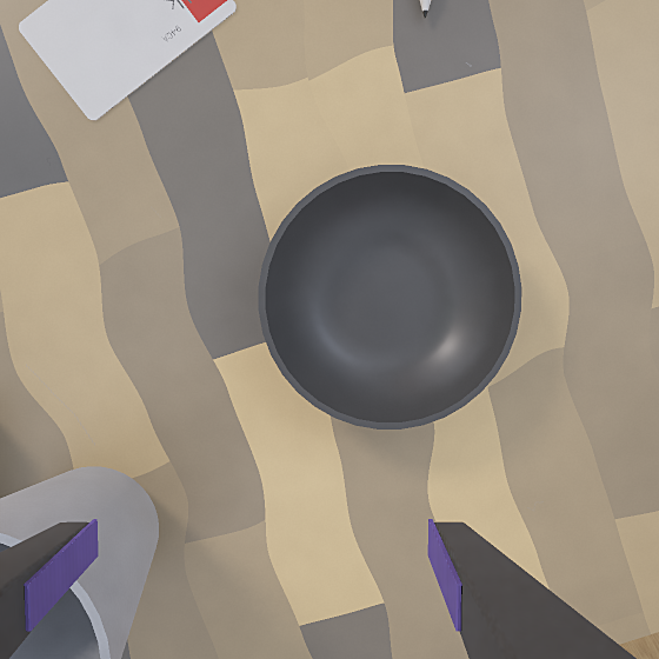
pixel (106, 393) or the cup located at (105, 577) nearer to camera Comparing how far pixel (106, 393) and the cup located at (105, 577) are from the camera, the nearer is the cup located at (105, 577).
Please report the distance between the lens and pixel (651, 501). From the lens, pixel (651, 501) is about 26.2 cm away.
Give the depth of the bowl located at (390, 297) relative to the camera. The bowl located at (390, 297) lies at roughly 24.7 cm from the camera.
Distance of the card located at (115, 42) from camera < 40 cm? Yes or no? yes
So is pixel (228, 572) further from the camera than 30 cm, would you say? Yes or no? no
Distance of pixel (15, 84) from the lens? Pixel (15, 84) has a depth from the camera of 24.0 cm.
